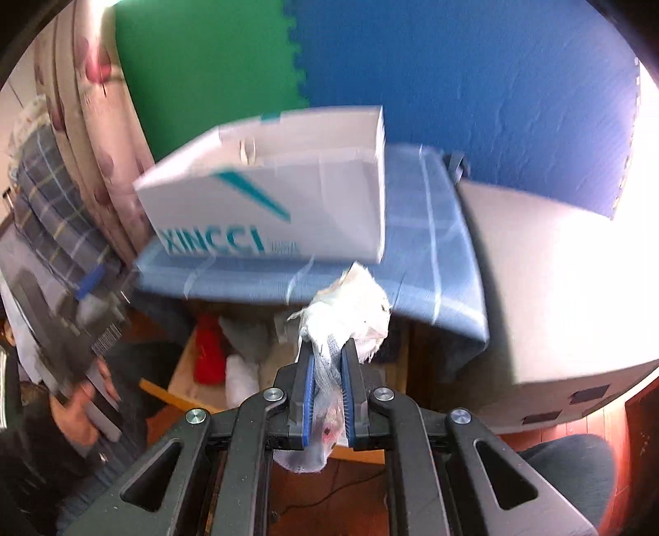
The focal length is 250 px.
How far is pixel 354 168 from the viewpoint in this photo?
0.182 metres

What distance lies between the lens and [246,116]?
53.5 centimetres

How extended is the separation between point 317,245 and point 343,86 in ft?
1.479

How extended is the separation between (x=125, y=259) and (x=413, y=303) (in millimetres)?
962

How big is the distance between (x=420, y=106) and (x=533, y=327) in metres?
0.498

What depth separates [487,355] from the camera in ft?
0.767

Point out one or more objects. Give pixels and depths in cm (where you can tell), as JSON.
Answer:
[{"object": "open wooden drawer", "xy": [181, 365], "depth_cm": 37.7}, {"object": "grey box", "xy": [556, 297]}, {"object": "blue checked cloth", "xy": [433, 248], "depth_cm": 25.3}, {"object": "white XINCCI shoe box", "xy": [280, 206], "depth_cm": 21.8}, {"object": "red roll", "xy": [209, 355], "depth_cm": 39.8}]

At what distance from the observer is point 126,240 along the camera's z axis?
26.09 inches

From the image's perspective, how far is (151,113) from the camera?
52.1cm

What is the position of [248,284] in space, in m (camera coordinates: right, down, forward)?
(-0.080, 0.004, 0.248)

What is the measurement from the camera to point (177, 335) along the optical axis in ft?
1.413

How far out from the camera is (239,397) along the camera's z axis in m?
0.366

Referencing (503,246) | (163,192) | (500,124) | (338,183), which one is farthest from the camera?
(500,124)

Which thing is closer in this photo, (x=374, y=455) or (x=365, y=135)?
(x=374, y=455)

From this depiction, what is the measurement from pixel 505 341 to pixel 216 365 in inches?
16.98

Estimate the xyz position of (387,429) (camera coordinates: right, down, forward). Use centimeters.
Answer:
(1.8, 4.5, 6.6)

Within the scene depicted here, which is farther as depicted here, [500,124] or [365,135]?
[500,124]

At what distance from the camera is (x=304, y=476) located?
0.478 metres
